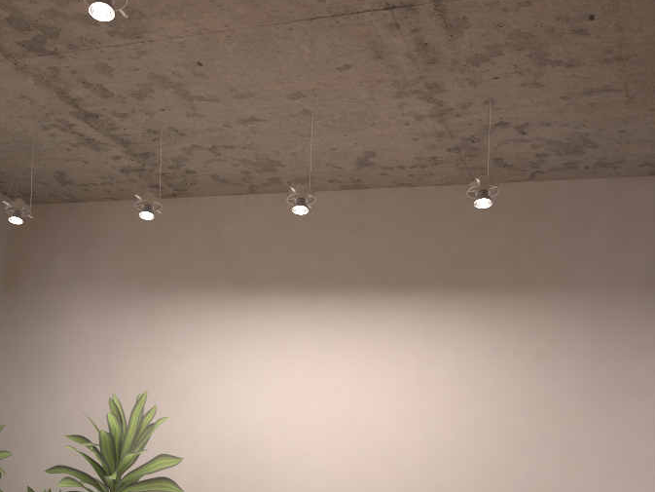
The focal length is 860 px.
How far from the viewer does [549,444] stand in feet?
13.2

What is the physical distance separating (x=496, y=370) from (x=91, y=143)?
2.44 meters

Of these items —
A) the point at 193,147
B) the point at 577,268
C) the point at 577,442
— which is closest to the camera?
the point at 577,442

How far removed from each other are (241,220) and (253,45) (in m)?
1.64

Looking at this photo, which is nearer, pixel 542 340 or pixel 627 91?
pixel 627 91

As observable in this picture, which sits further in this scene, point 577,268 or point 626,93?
point 577,268

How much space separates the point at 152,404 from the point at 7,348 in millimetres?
1189

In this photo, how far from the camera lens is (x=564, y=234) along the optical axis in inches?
171

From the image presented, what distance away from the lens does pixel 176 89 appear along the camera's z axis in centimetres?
399

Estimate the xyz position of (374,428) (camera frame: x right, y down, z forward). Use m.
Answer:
(0.24, 0.93, 4.34)

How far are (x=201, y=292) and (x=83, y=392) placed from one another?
0.96 m

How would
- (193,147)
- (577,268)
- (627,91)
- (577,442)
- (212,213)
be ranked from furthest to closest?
1. (212,213)
2. (193,147)
3. (577,268)
4. (577,442)
5. (627,91)

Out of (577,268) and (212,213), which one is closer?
(577,268)

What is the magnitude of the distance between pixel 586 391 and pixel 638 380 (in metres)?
0.24

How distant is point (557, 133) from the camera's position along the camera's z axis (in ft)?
13.1

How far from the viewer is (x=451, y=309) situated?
4420mm

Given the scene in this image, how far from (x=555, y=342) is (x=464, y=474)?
78 centimetres

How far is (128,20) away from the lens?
3499 millimetres

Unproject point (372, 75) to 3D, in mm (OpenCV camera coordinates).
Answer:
(184, -700, 3696)

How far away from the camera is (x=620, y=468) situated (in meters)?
3.87

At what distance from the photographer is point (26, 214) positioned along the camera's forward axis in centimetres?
461

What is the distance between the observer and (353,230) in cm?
477

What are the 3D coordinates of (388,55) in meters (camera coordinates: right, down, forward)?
(0.24, -0.75, 3.54)
